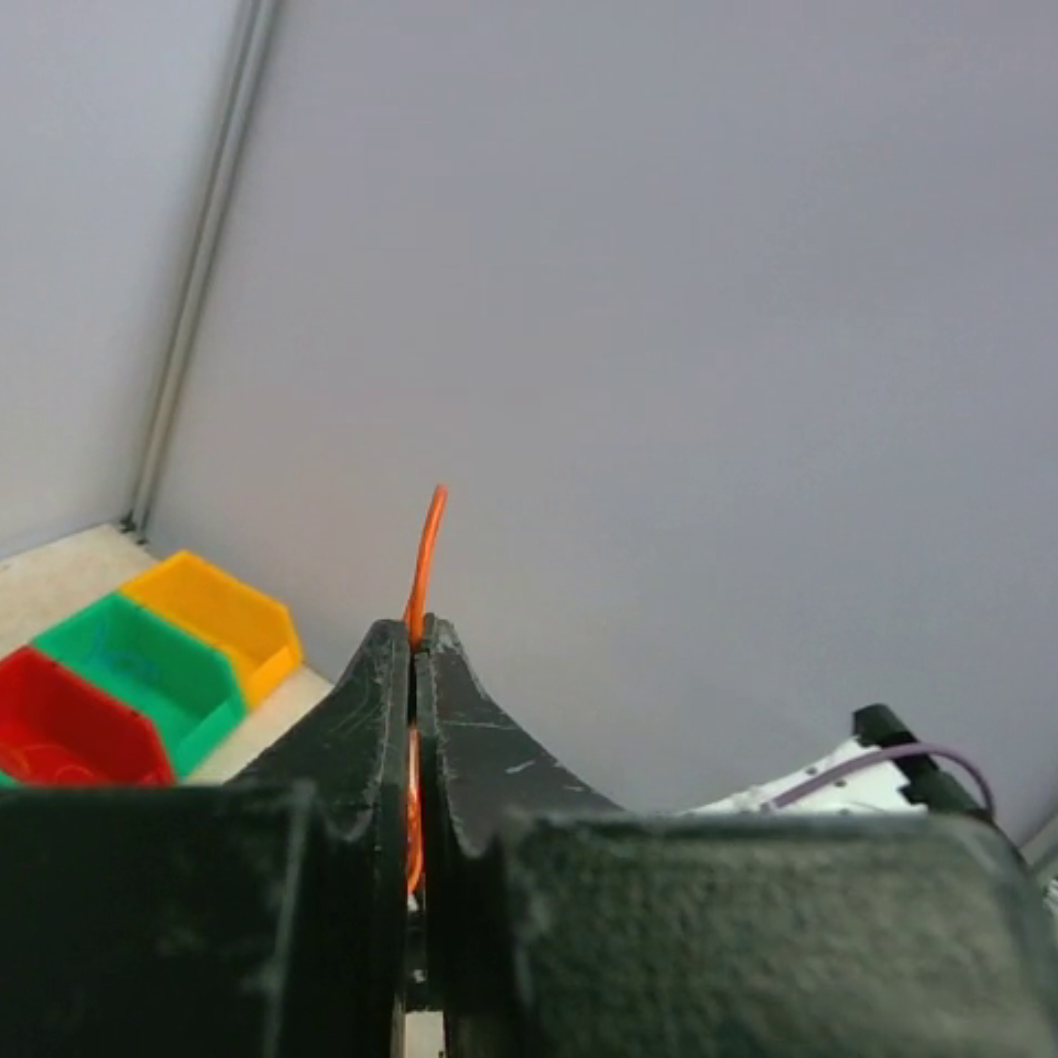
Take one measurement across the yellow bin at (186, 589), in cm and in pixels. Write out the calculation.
True span: about 18.3 cm
Edges: (162, 562), (285, 673)
Span in pixels = sqrt((285 - 162)^2 + (673 - 562)^2) = 166 px
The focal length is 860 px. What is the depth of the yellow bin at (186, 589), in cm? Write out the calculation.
Distance from the camera = focal length * true span / span in pixels = 860 * 18.3 / 166 = 94.8 cm
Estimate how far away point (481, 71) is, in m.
0.802
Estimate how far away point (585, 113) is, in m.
0.768
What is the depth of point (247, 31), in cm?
89.0
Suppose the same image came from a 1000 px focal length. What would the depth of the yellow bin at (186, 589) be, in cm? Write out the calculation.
Distance from the camera = focal length * true span / span in pixels = 1000 * 18.3 / 166 = 110.2 cm
